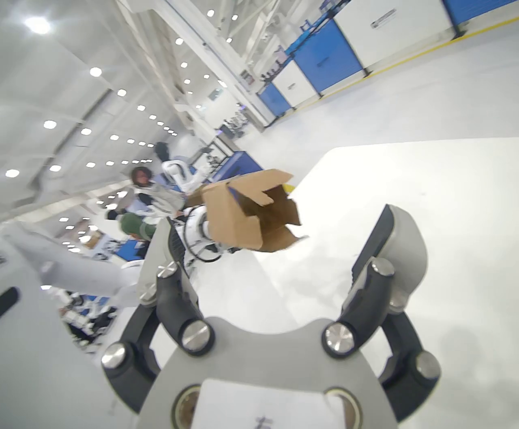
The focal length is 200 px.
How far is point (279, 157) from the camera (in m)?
3.655
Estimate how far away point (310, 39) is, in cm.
358.6
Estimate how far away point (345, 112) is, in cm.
296.1
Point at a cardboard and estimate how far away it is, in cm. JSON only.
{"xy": [231, 203], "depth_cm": 22.0}
